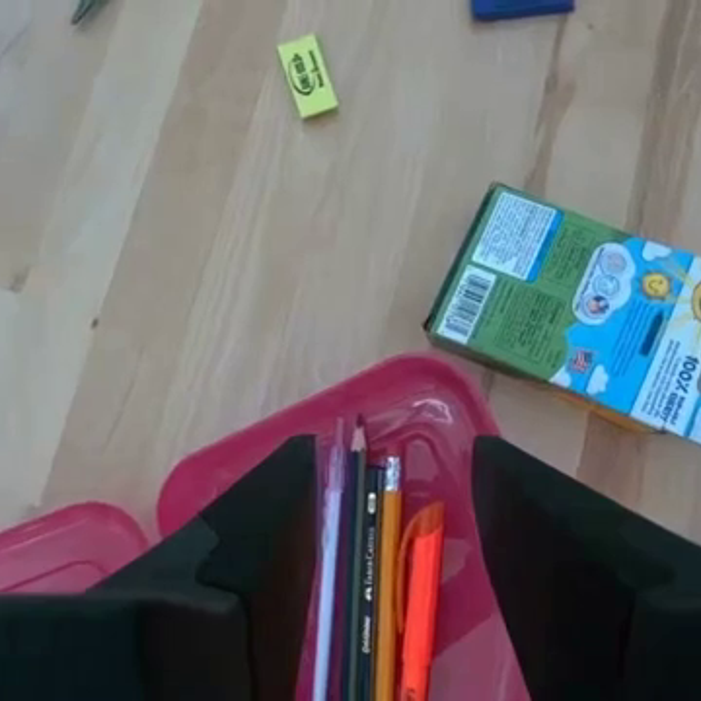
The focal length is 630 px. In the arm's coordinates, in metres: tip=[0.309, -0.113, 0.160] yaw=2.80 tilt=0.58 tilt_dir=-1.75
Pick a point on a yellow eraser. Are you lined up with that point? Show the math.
Yellow eraser: pixel (302, 59)
Going straight down, the gripper lands at: (407, 486)
Error right in the image ≈ -0.046 m
Error up in the image ≈ 0.211 m
Image right, in the arm's axes = (cos(yaw), sin(yaw)) = (cos(2.80), sin(2.80)) = (-0.942, 0.335)
Image up, in the arm's axes = (-sin(yaw), cos(yaw)) = (-0.335, -0.942)
Move = error right × image right + error up × image up = -0.046 × (-0.942, 0.335) + 0.211 × (-0.335, -0.942) = (-0.027, -0.214) m
New position = tip + move = (0.309, -0.113) + (-0.027, -0.214) = (0.282, -0.327) m
Length of the move = √((-0.027)² + (-0.214)²) = 0.216 m
Lined up (within 0.02 m)? 0.216 ≥ 0.02, so no
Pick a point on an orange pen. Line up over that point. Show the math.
Orange pen: pixel (423, 532)
Going straight down, the gripper lands at: (407, 486)
Error right in the image ≈ 0.005 m
Error up in the image ≈ -0.018 m
Image right, in the arm's axes = (cos(yaw), sin(yaw)) = (cos(2.80), sin(2.80)) = (-0.942, 0.335)
Image up, in the arm's axes = (-sin(yaw), cos(yaw)) = (-0.335, -0.942)
Move = error right × image right + error up × image up = 0.005 × (-0.942, 0.335) + (-0.018) × (-0.335, -0.942) = (0.001, 0.019) m
New position = tip + move = (0.309, -0.113) + (0.001, 0.019) = (0.310, -0.094) m
Length of the move = √(0.001² + 0.019²) = 0.019 m
Lined up to begin with (within 0.02 m)? 0.019 < 0.02, so yes
